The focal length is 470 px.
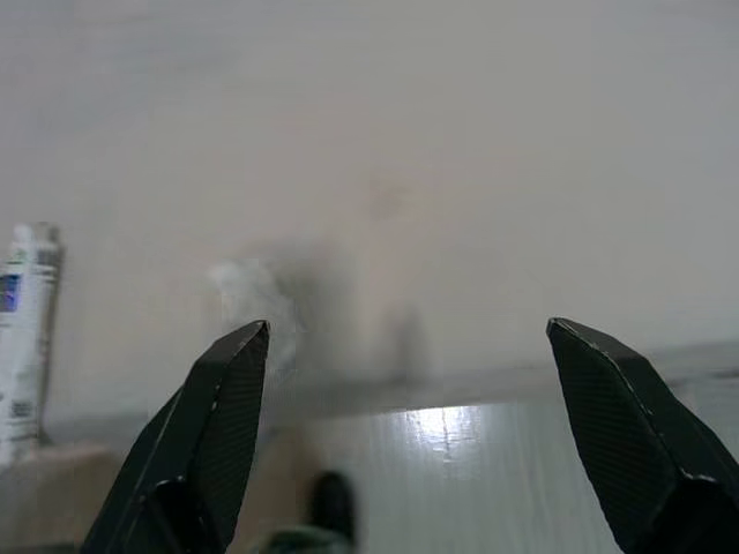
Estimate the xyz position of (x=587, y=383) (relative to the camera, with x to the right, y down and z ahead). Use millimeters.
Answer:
(42, 22, 90)

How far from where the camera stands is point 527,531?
2.270 feet

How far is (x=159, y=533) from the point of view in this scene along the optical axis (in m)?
0.064

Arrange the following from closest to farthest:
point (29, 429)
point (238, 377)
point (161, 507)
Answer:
1. point (161, 507)
2. point (238, 377)
3. point (29, 429)

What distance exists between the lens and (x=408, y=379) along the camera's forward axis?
0.911 ft

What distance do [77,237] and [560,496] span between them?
0.725m

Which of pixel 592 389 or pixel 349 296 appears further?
pixel 349 296

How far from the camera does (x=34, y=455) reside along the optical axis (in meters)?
0.271

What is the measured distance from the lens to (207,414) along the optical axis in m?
0.072

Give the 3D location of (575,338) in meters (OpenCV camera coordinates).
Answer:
(0.042, 0.014, 0.096)

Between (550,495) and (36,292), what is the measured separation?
71.7 centimetres

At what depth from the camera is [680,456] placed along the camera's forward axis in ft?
0.211

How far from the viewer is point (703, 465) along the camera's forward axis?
63 mm

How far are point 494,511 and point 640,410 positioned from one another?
0.734 m

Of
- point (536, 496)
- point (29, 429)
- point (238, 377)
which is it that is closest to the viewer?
point (238, 377)

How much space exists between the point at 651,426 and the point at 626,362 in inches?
0.55

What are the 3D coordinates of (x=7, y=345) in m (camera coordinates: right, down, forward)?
(-0.212, 0.043, 0.273)

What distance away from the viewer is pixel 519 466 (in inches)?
28.37

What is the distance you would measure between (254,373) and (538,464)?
73.6cm

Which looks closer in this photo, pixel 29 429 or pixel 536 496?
pixel 29 429

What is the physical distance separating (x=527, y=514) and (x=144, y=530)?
769 millimetres

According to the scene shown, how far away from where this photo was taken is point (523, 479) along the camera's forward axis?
28.19 inches

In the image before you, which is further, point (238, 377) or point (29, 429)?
point (29, 429)
